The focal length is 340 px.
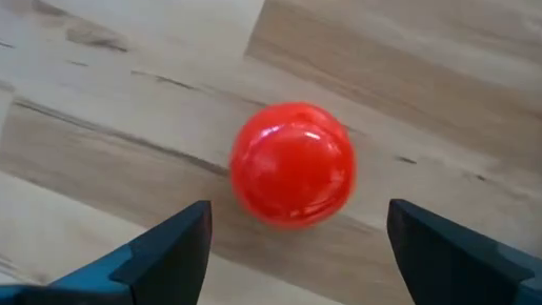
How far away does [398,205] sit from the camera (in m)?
0.100

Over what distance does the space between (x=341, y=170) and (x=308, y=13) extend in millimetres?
81

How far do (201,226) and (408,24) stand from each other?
0.141 meters

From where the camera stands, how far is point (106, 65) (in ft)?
0.563

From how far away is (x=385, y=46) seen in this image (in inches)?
6.62

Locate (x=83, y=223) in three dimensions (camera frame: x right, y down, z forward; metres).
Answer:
(-0.099, 0.037, 0.178)

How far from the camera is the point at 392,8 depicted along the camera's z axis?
0.167 meters

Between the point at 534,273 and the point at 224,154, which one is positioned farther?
the point at 224,154

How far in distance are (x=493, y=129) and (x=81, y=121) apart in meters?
0.208

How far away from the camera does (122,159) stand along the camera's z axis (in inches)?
6.90

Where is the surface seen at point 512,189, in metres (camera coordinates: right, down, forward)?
(0.123, 0.019, 0.172)

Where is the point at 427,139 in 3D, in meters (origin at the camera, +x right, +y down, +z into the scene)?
(0.079, -0.007, 0.171)

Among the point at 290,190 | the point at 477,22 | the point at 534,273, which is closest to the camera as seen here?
the point at 534,273

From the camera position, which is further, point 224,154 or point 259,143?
point 224,154

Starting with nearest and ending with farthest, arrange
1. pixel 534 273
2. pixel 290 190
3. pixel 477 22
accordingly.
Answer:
pixel 534 273 < pixel 290 190 < pixel 477 22

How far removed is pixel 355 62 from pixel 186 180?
103 mm

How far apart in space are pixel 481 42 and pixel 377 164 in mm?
78

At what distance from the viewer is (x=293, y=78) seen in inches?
6.70

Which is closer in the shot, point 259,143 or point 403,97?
point 259,143

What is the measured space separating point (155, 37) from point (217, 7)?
0.034 m

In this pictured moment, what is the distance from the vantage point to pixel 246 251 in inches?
7.03

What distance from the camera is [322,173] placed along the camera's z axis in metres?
0.140

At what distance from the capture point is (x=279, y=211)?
0.142 meters
